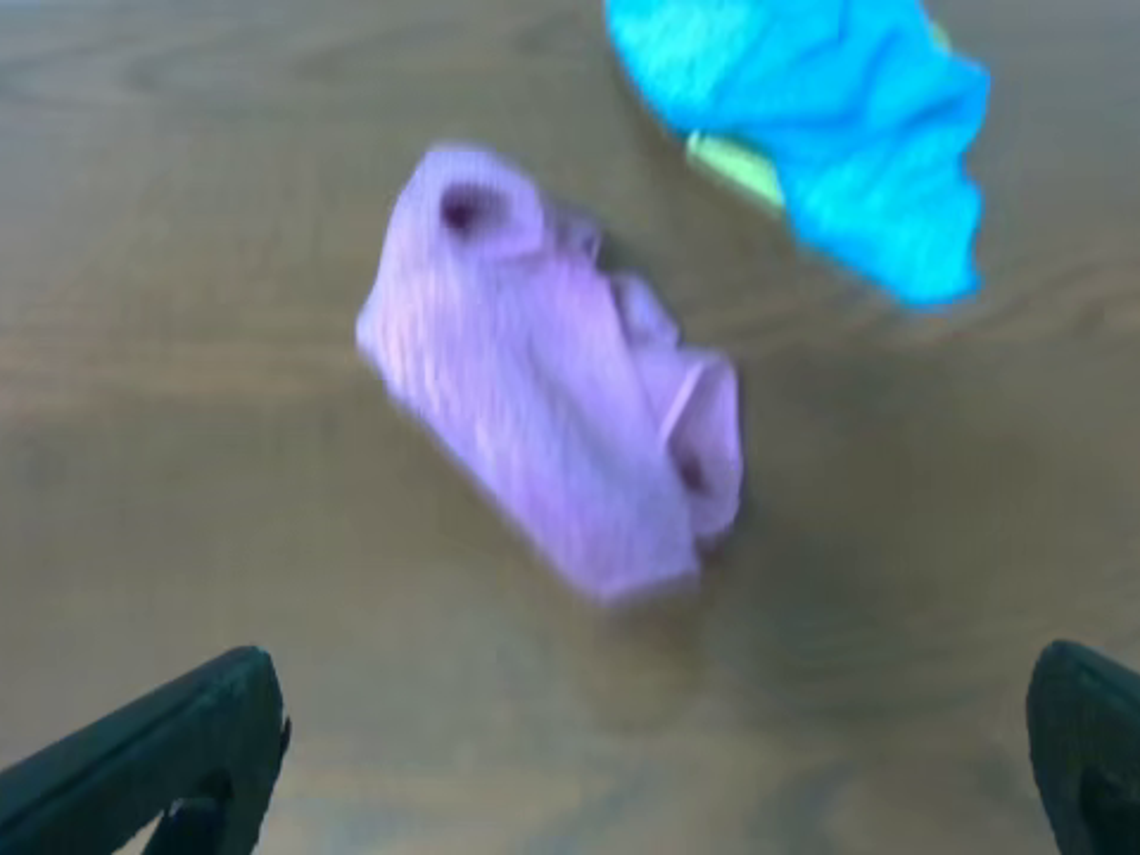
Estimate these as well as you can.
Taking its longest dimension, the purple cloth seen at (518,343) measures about 0.188 m.
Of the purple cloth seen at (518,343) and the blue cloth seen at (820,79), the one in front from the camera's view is the purple cloth.
